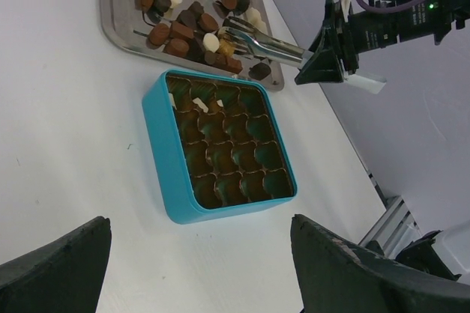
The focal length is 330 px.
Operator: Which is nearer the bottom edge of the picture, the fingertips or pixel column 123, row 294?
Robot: pixel column 123, row 294
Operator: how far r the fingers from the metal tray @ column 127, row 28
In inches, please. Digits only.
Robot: 15.6
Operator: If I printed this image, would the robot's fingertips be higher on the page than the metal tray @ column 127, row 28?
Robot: no
